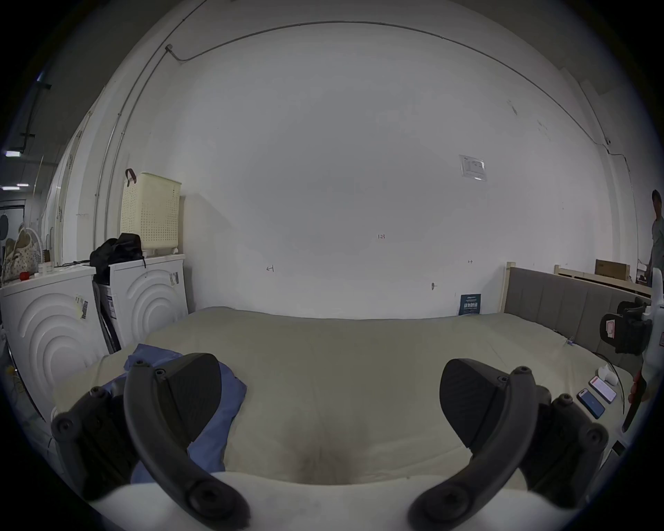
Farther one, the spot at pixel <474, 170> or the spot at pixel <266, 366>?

The spot at pixel <474, 170>.

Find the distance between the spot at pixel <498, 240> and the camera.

Approx. 103.2 centimeters.

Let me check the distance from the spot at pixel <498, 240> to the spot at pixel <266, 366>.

Approx. 153.1 centimeters.

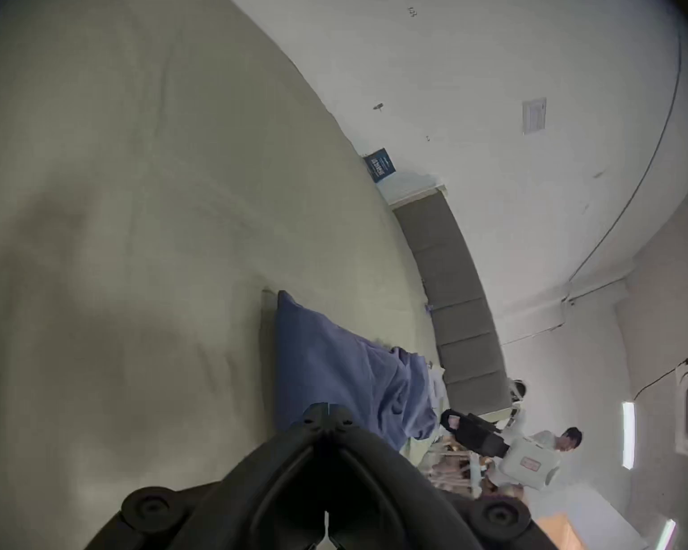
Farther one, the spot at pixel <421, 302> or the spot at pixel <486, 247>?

The spot at pixel <486, 247>.

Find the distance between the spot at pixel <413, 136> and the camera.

Approx. 106.8 centimeters.

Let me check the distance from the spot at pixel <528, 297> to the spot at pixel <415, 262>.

Approx. 349.6 centimeters.

